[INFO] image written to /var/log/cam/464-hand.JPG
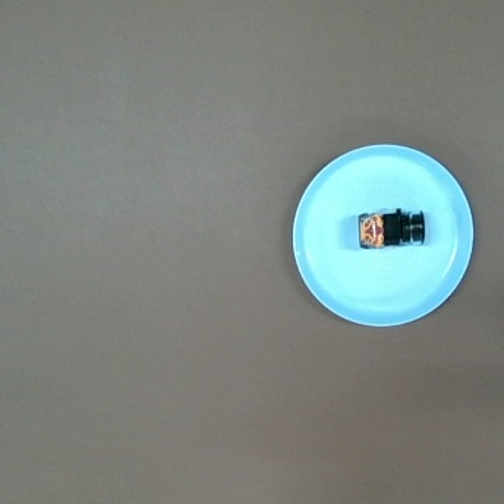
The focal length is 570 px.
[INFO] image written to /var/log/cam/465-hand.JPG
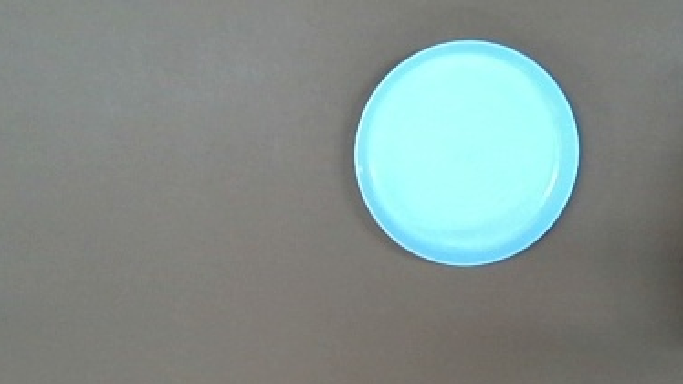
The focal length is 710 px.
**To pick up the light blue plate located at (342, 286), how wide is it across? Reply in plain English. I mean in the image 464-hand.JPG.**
Maybe 0.186 m.

